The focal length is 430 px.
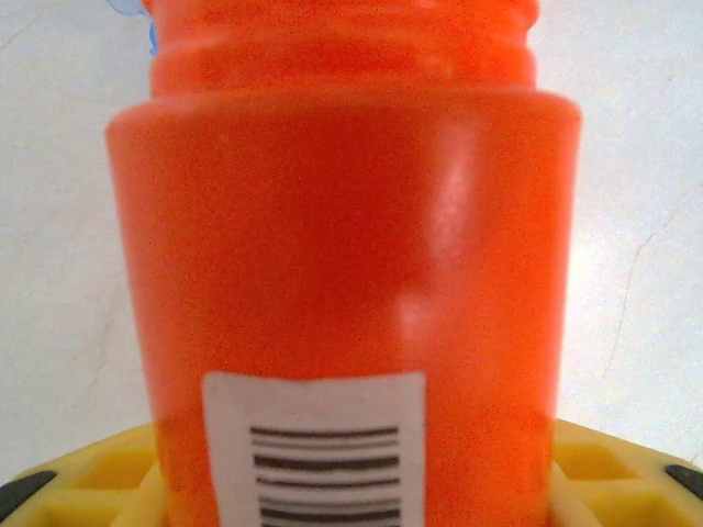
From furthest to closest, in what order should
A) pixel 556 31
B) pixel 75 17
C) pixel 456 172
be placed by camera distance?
pixel 556 31 > pixel 75 17 > pixel 456 172

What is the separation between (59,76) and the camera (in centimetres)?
10.8

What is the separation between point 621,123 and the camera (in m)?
0.134

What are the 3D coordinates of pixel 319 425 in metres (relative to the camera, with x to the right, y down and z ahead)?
(-0.004, 0.018, 0.048)

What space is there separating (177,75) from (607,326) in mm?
141

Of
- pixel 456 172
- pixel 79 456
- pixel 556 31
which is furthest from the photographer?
pixel 556 31

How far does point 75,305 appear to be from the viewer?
0.112 metres

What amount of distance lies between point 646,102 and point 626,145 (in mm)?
15

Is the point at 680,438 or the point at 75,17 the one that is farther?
the point at 680,438

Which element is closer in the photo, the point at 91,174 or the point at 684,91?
the point at 91,174

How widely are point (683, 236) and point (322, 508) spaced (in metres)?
0.149

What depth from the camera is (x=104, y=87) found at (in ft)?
0.359

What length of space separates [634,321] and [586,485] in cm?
10.2

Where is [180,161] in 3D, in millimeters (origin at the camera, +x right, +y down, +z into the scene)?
(-19, -11, 47)

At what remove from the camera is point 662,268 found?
140mm

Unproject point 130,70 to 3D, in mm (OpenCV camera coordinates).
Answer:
(-57, -50, 110)

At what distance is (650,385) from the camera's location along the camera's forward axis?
0.143 metres

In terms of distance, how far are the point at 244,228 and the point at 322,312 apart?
1.2cm

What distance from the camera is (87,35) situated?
10.8 cm

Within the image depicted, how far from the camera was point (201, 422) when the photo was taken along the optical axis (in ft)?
0.171

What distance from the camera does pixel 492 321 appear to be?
5.0 centimetres

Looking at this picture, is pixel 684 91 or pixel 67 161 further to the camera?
pixel 684 91
